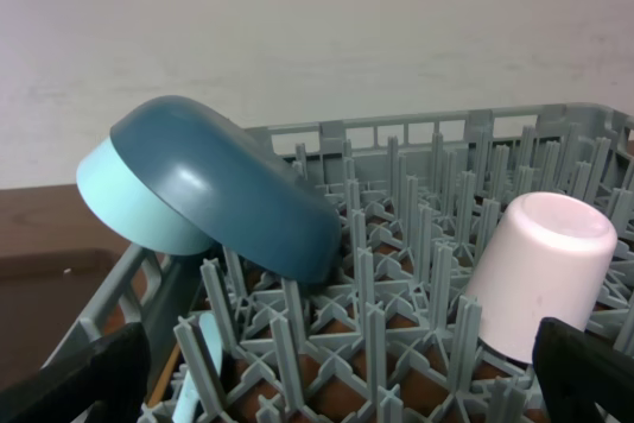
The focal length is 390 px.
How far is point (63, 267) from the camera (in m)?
0.413
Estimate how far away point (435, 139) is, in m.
0.491
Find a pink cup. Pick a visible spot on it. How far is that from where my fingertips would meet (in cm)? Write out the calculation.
Where the fingertips would meet: at (337, 353), depth ≈ 9.5 cm
Pink cup: at (540, 271), depth ≈ 20.6 cm
Forward = object depth − fingertip depth = 20.6 − 9.5 = 11.1 cm
Right of the fingertips ≈ 10.9 cm
Down from the fingertips ≈ -0.3 cm
Straight-line distance = √(forward² + right² + down²) = √(11.1² + 10.9² + (-0.3)²) = 15.6 cm
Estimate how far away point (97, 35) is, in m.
0.519
